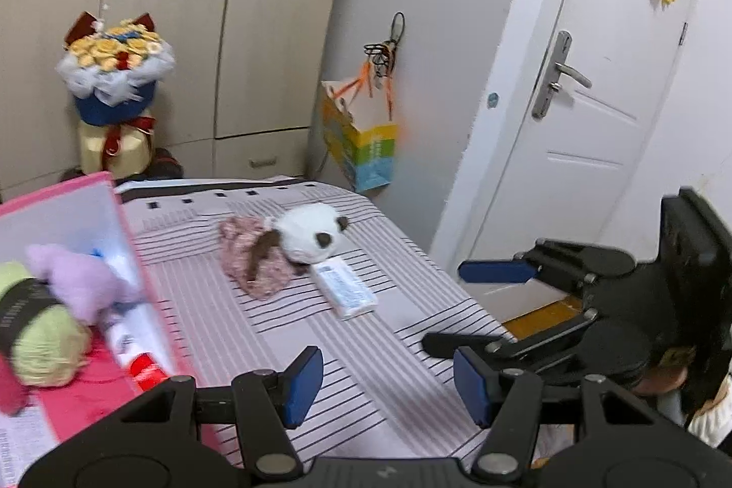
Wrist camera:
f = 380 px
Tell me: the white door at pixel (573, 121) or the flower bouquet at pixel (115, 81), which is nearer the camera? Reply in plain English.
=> The flower bouquet, by the look of it.
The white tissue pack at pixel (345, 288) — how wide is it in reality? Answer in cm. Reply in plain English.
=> Maybe 4.4 cm.
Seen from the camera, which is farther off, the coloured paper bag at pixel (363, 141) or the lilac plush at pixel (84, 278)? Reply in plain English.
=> Looks like the coloured paper bag.
